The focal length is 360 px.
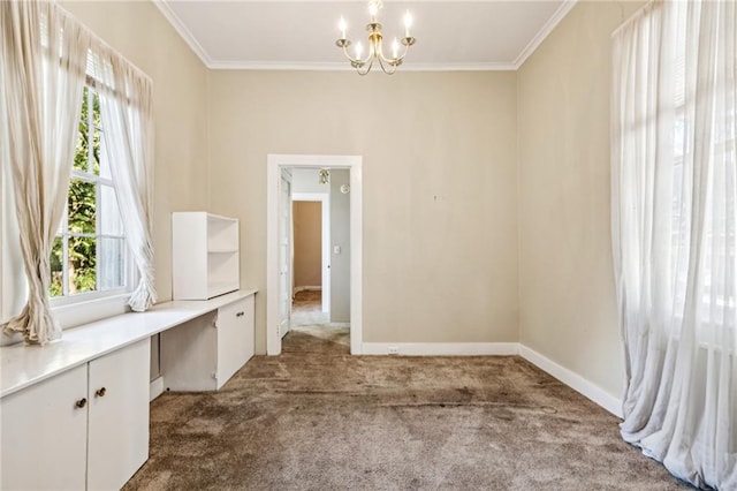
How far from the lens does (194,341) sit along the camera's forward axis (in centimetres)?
295

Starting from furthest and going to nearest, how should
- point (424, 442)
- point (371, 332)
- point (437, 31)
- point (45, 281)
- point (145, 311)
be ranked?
point (371, 332) > point (437, 31) > point (145, 311) > point (424, 442) > point (45, 281)

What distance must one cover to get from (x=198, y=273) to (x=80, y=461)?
179cm

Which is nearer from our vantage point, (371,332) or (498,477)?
(498,477)

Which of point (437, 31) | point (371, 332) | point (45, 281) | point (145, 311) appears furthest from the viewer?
point (371, 332)

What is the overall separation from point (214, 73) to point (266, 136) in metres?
0.88

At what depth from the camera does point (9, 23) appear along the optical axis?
5.35 ft

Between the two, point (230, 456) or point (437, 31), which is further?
point (437, 31)

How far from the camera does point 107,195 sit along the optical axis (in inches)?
96.5

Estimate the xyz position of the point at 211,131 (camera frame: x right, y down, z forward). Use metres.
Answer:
(-1.71, -1.23, 3.89)

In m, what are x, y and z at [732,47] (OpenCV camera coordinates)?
(1.66, -0.90, 1.63)

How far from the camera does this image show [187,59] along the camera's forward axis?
342cm

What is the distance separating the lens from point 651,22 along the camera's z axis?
210 centimetres

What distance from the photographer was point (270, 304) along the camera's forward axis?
3904 mm

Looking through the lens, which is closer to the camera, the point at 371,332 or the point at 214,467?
the point at 214,467

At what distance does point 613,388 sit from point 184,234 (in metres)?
3.58

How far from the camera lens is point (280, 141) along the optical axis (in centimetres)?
391

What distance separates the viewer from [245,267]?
12.8 ft

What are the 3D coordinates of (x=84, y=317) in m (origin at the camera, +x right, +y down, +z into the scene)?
(-1.71, 0.43, 2.16)

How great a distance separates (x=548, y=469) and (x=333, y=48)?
3805mm

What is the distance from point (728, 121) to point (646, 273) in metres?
0.86

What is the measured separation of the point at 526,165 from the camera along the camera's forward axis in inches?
149

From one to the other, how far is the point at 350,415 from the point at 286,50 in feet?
11.2
